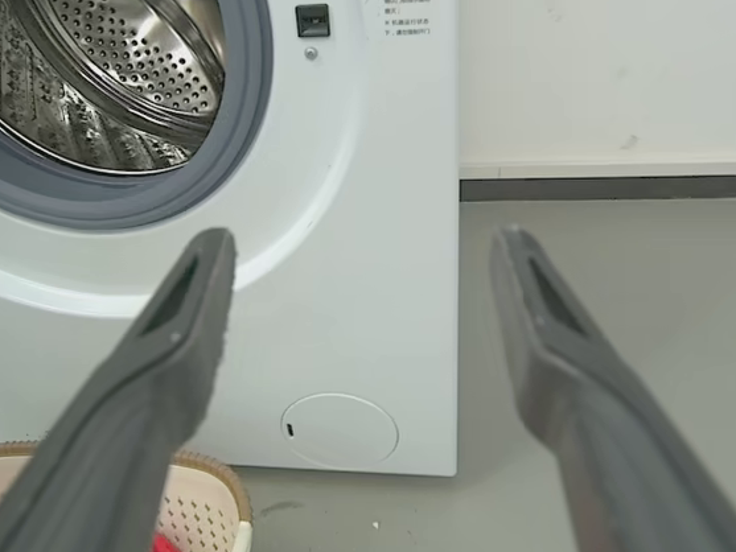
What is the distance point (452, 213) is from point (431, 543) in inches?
13.89

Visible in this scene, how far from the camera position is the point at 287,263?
53.4 centimetres

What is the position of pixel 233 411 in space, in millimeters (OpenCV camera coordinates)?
(-134, 131, 649)

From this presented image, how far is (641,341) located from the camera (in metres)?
0.860

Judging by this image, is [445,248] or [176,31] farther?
[176,31]

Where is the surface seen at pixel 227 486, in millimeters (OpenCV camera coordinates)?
(-115, 170, 545)

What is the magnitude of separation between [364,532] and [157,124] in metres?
0.595

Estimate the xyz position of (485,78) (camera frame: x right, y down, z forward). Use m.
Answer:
(0.185, -0.316, 1.023)

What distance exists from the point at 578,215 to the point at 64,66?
0.827 metres

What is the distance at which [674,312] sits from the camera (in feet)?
2.938

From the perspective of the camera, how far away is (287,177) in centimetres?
50.6

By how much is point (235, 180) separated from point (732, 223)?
87.3 centimetres

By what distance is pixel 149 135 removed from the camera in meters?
0.897

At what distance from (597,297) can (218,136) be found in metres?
0.639

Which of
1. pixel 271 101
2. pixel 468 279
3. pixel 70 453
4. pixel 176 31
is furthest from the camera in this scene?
pixel 468 279

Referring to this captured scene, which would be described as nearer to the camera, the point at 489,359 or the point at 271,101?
the point at 271,101

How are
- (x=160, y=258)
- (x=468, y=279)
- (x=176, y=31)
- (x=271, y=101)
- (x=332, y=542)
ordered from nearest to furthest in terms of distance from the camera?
(x=271, y=101)
(x=160, y=258)
(x=332, y=542)
(x=176, y=31)
(x=468, y=279)

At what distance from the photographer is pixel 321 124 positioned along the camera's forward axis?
0.475 m

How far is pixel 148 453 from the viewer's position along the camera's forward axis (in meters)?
0.079

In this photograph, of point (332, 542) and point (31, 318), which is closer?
point (31, 318)

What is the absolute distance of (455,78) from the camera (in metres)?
0.424

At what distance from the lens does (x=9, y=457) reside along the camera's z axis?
58.6 centimetres

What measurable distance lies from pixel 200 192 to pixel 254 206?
0.149 ft
